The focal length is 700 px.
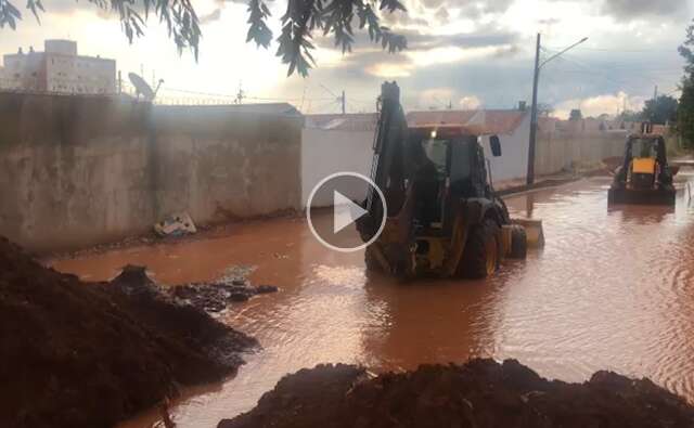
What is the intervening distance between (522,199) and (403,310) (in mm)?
17979

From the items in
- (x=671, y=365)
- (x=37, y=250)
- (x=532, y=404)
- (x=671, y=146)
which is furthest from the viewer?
(x=671, y=146)

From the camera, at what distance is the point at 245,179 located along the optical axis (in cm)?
1734

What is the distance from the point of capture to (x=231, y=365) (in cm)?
690

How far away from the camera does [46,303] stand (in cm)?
598

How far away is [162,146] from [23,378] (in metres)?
10.3

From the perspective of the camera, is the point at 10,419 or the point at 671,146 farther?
the point at 671,146

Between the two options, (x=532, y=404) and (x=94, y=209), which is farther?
(x=94, y=209)

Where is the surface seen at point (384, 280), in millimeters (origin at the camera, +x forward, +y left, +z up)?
(11039, -590, -1043)

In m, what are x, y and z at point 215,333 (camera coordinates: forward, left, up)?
(7.40, 1.39, -1.26)

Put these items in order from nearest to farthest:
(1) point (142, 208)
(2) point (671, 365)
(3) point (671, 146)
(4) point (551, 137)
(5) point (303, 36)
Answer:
(5) point (303, 36) < (2) point (671, 365) < (1) point (142, 208) < (4) point (551, 137) < (3) point (671, 146)

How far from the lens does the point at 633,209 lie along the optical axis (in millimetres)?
21312

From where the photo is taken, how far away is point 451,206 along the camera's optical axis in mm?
10414

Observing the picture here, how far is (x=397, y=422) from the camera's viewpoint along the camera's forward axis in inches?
165

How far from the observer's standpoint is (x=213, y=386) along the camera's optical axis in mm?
6461

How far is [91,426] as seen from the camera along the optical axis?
5367mm

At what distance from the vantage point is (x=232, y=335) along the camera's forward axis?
297 inches

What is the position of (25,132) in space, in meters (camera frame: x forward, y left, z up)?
(11.86, 5.45, 1.38)

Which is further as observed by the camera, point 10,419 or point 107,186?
point 107,186

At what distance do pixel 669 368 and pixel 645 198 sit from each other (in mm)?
16344

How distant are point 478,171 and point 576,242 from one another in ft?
16.6

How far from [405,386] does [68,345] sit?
111 inches

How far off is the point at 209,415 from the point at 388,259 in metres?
4.97
